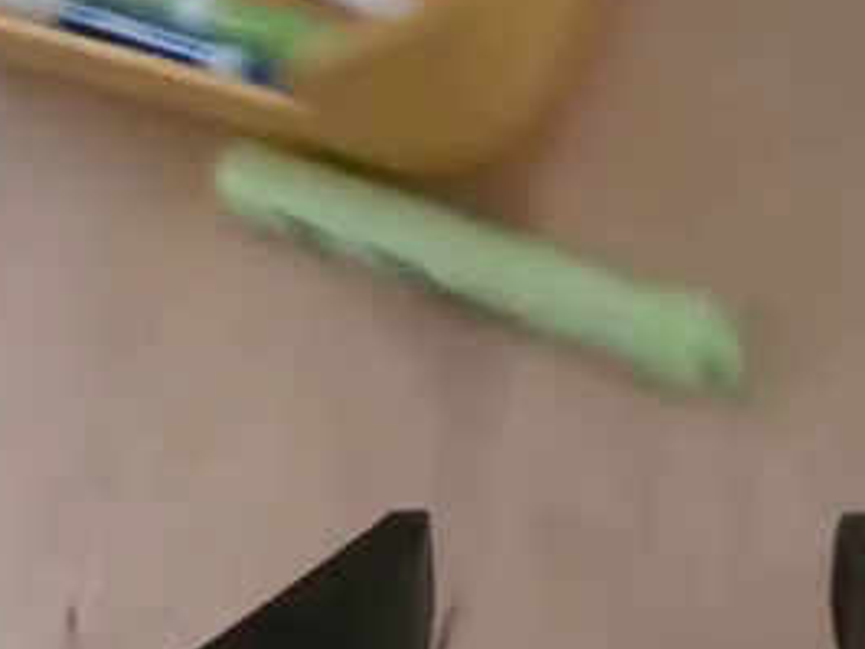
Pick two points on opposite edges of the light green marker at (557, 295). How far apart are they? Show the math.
Real size ≈ 12.2 cm
Edges: (218, 177), (741, 360)
Apparent size = √((741 − 218)² + (360 − 177)²) = 554 px
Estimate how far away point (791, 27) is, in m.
0.227
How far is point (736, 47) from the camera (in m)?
0.229
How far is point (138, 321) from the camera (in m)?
0.251
